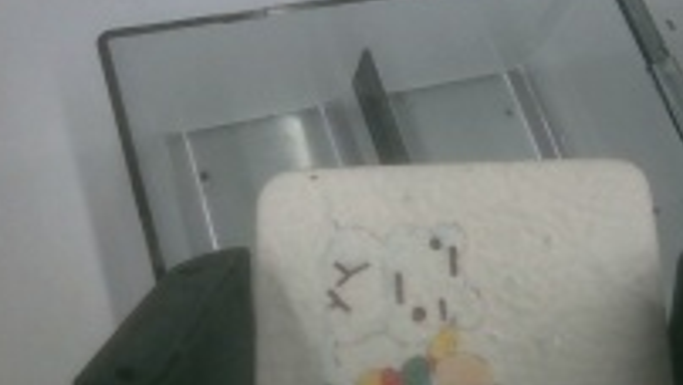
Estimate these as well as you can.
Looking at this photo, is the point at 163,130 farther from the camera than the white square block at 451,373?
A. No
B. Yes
B. Yes
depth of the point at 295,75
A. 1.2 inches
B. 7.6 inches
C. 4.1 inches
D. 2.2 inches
B. 7.6 inches
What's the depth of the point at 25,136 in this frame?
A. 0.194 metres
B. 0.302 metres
A. 0.194 metres
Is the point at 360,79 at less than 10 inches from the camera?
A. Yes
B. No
A. Yes
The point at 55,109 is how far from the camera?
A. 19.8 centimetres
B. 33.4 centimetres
A. 19.8 centimetres
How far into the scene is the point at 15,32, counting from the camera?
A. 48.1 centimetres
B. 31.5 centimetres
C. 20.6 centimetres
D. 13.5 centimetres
C. 20.6 centimetres
